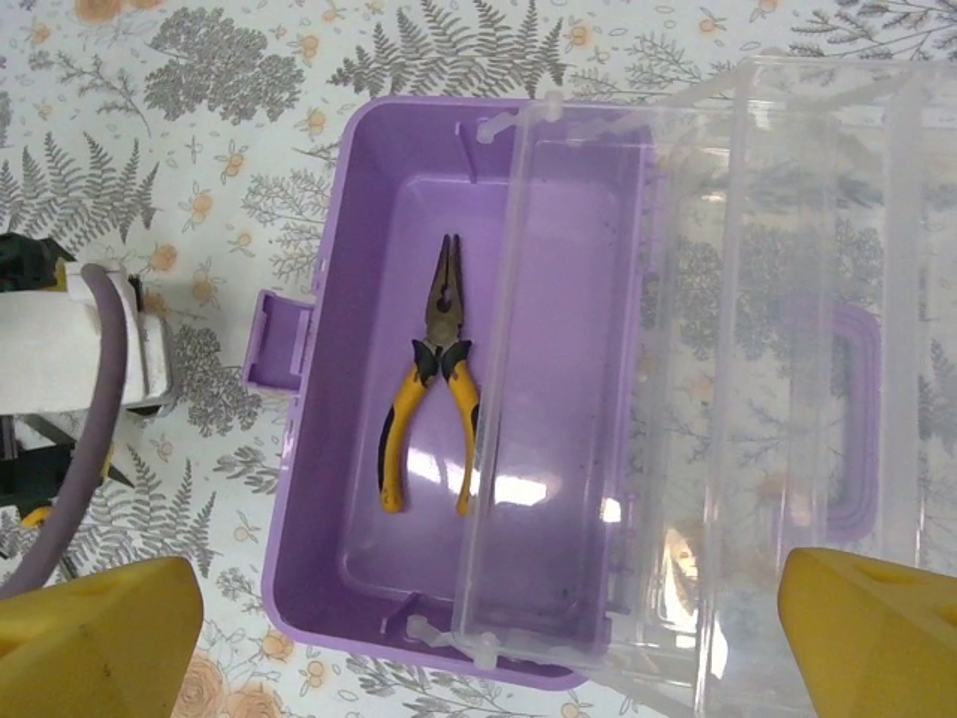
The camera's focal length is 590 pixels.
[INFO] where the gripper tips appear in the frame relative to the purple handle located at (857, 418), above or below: below
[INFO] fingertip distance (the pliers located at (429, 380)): 24.1 centimetres
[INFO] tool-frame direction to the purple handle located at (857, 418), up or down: down
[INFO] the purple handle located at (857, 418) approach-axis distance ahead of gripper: 19.2 centimetres
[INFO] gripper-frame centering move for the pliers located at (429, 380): left: 2.9 centimetres and down: 8.0 centimetres
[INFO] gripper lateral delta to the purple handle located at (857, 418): right: 19.8 centimetres
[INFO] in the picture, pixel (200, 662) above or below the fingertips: below
